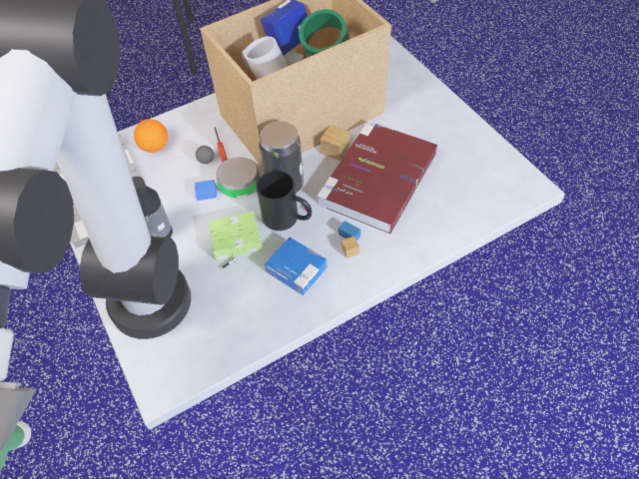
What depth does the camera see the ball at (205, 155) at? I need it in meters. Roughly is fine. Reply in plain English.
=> The ball at (205, 155) is at a depth of 1.17 m.
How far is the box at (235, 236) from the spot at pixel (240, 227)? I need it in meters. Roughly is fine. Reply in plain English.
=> The direct distance between the box at (235, 236) and the spot at pixel (240, 227) works out to 0.02 m.
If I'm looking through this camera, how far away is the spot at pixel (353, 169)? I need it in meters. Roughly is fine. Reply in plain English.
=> Relative to the camera, the spot at pixel (353, 169) sits at a depth of 1.14 m.
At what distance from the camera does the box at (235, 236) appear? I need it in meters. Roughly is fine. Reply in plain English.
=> The image puts the box at (235, 236) at a depth of 1.06 m.
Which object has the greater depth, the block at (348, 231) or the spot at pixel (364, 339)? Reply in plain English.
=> Depth comparison of the block at (348, 231) and the spot at pixel (364, 339): the farther is the spot at pixel (364, 339).
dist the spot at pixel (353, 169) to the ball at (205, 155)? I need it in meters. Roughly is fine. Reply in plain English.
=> The real-world distance between the spot at pixel (353, 169) and the ball at (205, 155) is approximately 0.30 m.
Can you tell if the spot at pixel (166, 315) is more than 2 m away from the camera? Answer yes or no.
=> no
